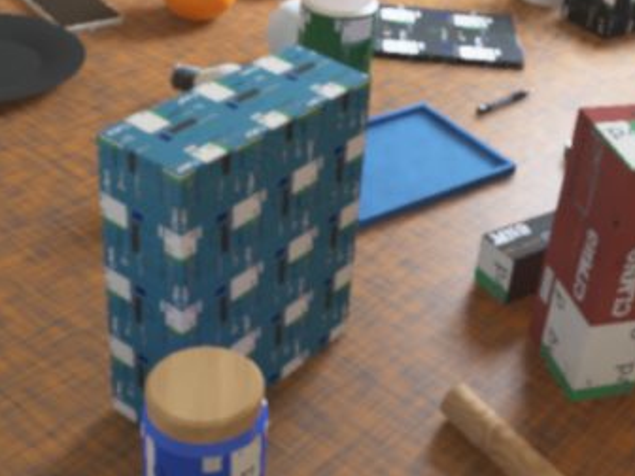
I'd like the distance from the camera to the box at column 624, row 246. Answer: Approximately 0.678 m.
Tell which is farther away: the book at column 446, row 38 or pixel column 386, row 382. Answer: It would be the book at column 446, row 38.
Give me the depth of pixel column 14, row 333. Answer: Looks like 0.784 m.
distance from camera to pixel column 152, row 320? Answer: About 0.653 m from the camera.
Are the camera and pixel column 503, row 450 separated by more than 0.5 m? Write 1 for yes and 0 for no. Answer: 1
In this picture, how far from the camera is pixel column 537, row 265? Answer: Roughly 0.836 m from the viewpoint.
